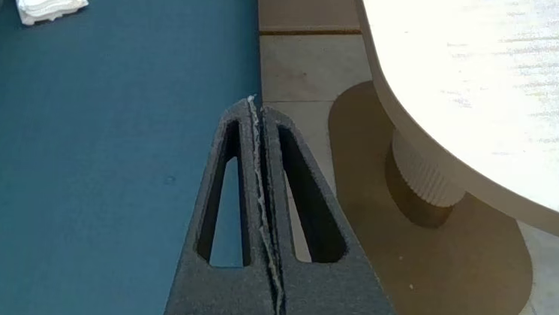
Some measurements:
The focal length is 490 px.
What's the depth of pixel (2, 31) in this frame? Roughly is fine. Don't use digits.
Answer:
thirty-six inches
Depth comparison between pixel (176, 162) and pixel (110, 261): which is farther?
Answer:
pixel (176, 162)
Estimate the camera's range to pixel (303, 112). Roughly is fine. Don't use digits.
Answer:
fifty-seven inches
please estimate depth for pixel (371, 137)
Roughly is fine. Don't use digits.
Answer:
fifty-three inches
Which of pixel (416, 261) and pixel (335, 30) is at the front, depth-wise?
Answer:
pixel (416, 261)
